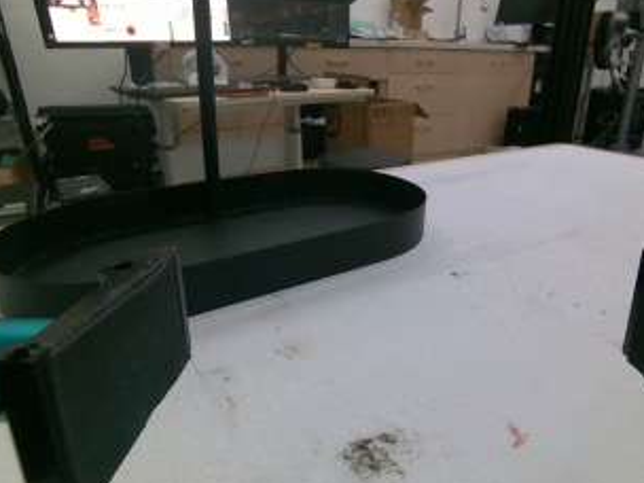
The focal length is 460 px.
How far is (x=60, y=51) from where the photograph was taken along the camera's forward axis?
267.0 cm

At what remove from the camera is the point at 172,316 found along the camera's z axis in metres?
0.092

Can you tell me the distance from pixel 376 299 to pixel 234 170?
192.0 cm

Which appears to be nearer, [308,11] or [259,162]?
[308,11]

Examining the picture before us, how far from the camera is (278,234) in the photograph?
0.371 meters

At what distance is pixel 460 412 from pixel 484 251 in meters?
0.173

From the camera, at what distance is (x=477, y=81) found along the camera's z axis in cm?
313.1

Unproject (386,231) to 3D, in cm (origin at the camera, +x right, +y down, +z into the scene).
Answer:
(4.4, -0.7, 31.0)

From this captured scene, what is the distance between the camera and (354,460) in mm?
164

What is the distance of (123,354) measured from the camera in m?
0.074

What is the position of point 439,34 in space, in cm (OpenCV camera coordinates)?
(80.6, -141.4, 307.9)

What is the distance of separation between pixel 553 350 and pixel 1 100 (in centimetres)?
299.4

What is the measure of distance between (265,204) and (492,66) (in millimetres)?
3222

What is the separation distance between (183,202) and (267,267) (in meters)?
0.151

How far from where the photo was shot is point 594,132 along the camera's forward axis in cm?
345.7

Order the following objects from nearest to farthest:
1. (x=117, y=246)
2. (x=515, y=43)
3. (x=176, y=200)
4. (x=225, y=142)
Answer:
(x=117, y=246)
(x=176, y=200)
(x=225, y=142)
(x=515, y=43)

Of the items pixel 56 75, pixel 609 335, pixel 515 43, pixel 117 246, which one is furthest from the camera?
pixel 515 43

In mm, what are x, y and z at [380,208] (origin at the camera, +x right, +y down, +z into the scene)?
(54, -30, 417)

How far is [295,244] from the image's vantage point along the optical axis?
0.275m

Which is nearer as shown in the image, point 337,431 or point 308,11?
point 337,431

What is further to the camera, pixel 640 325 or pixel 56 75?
pixel 56 75

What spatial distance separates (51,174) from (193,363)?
272.6 centimetres

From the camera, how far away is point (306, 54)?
2555mm
